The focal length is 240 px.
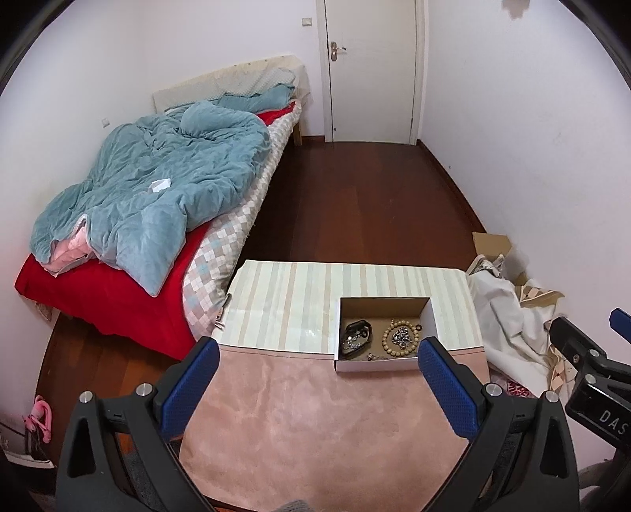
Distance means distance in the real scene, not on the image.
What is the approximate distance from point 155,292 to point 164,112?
241.8 cm

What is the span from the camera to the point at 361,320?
0.472 metres

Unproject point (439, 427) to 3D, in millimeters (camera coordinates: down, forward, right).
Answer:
(283, 317, 216)

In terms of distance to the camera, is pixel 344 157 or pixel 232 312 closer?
pixel 232 312

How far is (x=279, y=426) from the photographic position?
0.346 meters

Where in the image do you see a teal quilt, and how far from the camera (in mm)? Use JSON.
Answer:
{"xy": [158, 193], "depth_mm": 578}

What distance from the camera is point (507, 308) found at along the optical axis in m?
0.655

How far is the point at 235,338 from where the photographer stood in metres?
0.461

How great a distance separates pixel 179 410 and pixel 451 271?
2.004 feet

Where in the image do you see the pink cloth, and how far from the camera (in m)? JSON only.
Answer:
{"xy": [316, 425], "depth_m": 0.347}

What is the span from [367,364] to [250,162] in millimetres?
812

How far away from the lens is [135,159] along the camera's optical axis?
1.040 m

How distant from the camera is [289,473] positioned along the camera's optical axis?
11.35 inches

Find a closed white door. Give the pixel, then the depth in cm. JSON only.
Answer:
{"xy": [369, 71], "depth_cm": 159.0}

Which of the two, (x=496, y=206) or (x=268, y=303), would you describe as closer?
(x=268, y=303)

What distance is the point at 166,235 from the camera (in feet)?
1.606

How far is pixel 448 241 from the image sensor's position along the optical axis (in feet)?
4.039

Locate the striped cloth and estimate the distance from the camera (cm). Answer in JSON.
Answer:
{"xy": [292, 307], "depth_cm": 50.5}

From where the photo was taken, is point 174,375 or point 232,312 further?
point 232,312

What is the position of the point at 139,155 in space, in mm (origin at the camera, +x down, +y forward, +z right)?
(-694, 1077, -1106)

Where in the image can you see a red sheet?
[107,299]

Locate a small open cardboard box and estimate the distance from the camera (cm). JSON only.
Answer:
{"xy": [381, 364], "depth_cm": 36.4}

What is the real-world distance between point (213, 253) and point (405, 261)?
90.2cm
